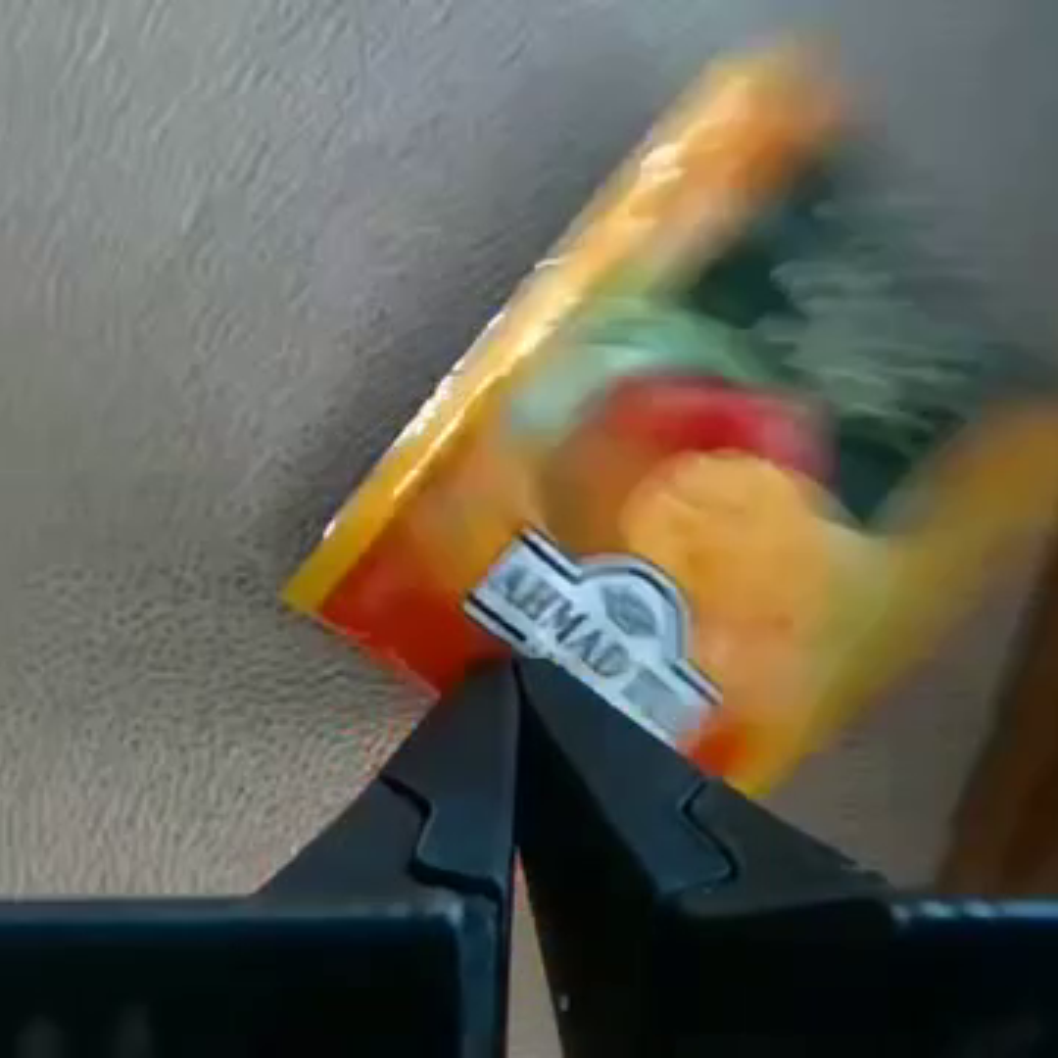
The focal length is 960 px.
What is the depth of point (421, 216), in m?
0.10
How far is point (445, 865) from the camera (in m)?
0.06
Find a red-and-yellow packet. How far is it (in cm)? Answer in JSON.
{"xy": [700, 498], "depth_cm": 10.2}
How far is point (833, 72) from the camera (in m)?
0.11
